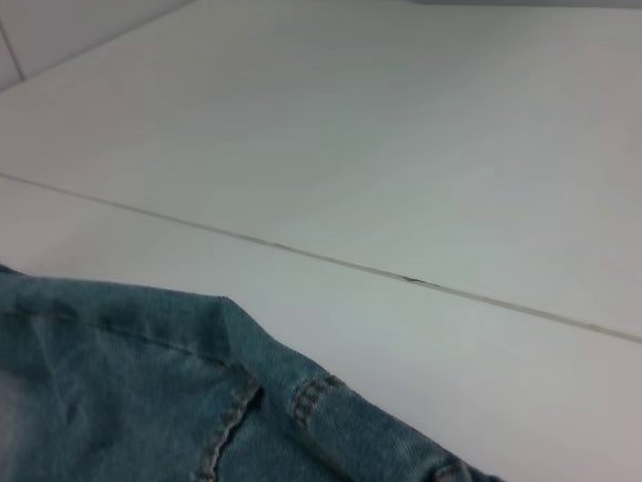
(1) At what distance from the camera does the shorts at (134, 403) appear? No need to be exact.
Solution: 38 cm
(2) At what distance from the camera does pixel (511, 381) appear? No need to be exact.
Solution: 37 cm
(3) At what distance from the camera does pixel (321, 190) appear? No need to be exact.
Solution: 58 cm
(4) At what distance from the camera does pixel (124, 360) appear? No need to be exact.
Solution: 41 cm
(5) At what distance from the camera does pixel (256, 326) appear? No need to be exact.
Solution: 40 cm
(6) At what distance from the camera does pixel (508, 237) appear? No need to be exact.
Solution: 48 cm
